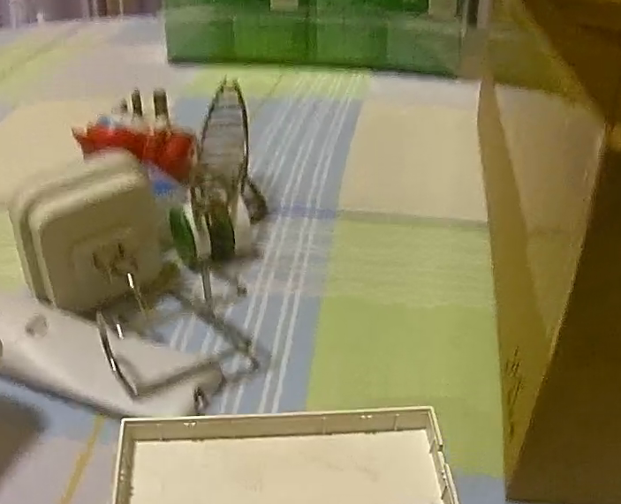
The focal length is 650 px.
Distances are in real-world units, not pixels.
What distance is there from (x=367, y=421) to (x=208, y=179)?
7.70 inches

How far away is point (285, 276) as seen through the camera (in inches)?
12.49

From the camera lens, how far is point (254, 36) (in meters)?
0.566

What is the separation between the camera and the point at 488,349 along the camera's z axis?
27.5 centimetres

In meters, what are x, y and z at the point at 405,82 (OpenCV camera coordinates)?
(0.079, -0.146, 0.548)

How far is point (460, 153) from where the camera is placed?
1.437 ft

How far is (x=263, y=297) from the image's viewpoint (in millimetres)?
304

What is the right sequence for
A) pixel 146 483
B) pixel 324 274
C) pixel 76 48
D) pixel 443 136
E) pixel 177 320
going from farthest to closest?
pixel 76 48 → pixel 443 136 → pixel 324 274 → pixel 177 320 → pixel 146 483

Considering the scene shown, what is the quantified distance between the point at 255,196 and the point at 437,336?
5.55 inches

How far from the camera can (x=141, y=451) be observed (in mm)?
154

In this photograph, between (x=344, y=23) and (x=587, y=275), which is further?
(x=344, y=23)

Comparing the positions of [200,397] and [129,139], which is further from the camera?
[129,139]

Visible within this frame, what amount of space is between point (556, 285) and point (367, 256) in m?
0.165

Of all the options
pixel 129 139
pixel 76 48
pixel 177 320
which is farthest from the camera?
pixel 76 48

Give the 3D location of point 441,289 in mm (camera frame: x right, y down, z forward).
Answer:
(62, 17, 310)

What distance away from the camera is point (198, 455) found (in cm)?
15.4

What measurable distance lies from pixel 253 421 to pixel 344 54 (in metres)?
0.459

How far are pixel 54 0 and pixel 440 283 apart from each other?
1.581m

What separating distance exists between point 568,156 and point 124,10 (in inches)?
59.90

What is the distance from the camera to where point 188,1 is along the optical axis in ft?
1.821

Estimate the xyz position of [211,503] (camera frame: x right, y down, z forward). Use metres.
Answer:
(-0.023, 0.058, 0.144)

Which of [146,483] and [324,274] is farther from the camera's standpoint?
[324,274]

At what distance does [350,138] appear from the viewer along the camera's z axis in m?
0.452
